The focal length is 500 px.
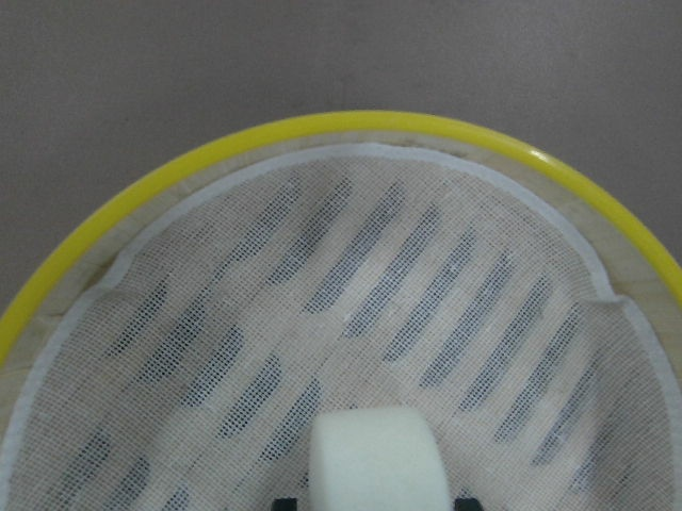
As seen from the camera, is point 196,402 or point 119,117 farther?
point 119,117

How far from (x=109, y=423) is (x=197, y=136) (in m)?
0.11

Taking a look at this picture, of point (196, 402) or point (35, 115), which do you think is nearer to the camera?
point (196, 402)

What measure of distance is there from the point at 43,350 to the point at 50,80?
11.0cm

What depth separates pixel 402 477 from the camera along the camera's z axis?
11.7cm

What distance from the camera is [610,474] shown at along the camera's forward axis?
0.559ft

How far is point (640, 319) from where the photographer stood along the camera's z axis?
16.3 cm

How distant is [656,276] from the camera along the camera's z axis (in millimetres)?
148

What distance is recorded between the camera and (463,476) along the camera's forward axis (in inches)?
6.56

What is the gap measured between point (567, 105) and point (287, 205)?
0.448 feet

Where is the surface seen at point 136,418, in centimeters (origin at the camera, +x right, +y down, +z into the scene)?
(-6.4, 5.0, 15.4)

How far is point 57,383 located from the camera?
14.3 cm

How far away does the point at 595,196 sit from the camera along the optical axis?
0.470 ft

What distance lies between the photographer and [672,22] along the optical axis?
0.744 ft

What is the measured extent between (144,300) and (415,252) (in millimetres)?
90

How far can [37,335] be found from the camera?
13.2cm

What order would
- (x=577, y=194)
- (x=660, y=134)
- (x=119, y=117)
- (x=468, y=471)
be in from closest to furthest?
1. (x=577, y=194)
2. (x=468, y=471)
3. (x=119, y=117)
4. (x=660, y=134)

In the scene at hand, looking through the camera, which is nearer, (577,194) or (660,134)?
(577,194)

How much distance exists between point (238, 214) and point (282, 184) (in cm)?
1.7

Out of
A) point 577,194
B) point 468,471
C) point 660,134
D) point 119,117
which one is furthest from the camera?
point 660,134

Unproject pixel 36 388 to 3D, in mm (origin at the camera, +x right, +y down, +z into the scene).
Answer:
(-86, 36, 139)

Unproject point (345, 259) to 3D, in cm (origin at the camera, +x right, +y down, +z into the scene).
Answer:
(0.1, 0.0, 16.9)

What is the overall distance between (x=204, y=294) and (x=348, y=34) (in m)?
0.12
